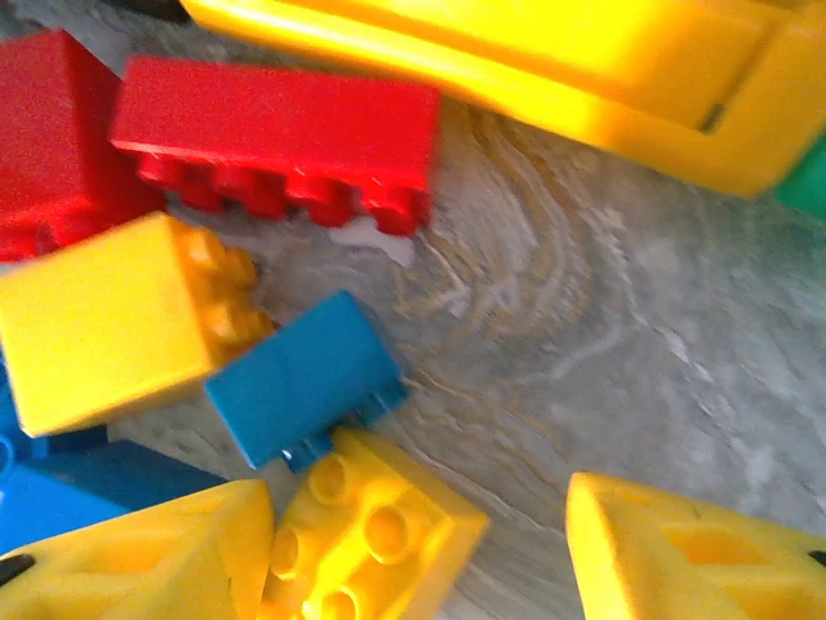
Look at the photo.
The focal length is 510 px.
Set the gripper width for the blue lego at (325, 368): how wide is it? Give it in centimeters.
2cm

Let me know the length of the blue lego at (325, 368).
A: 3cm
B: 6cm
A

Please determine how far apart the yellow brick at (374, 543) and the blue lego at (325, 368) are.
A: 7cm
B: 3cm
B

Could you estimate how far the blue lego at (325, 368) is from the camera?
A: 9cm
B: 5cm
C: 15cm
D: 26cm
A

